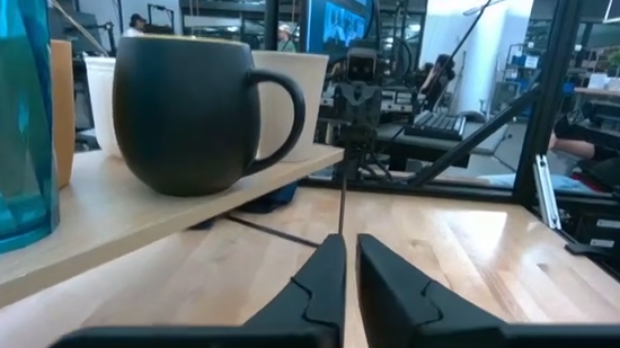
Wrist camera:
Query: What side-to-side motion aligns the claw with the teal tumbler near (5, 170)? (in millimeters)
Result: 162 millimeters left, roughly.
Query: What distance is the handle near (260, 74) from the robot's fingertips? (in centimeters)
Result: About 18.0 centimeters.
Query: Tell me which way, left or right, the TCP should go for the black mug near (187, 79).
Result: Left!
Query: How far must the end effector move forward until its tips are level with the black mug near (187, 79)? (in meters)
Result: Around 0.137 meters to go.
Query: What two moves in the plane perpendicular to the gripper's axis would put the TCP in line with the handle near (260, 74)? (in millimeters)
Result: It's 49 millimeters left and 44 millimeters up in the gripper's frame.
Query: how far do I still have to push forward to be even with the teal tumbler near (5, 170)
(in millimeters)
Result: 72 millimeters ahead.
